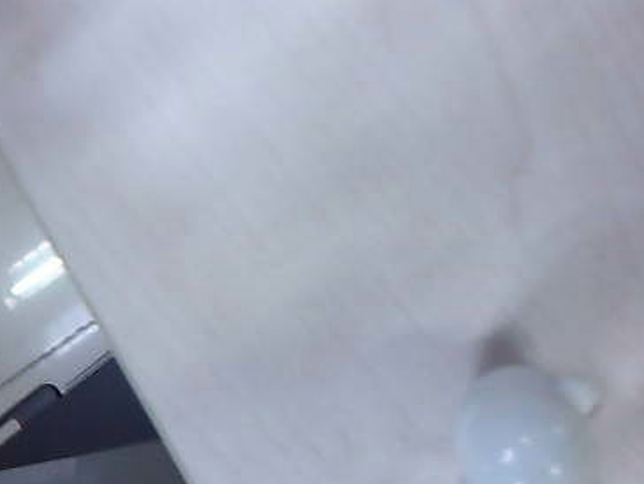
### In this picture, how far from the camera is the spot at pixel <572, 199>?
151mm

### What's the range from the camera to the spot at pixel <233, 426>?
164mm

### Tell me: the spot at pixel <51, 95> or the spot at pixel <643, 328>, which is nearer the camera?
the spot at pixel <643, 328>

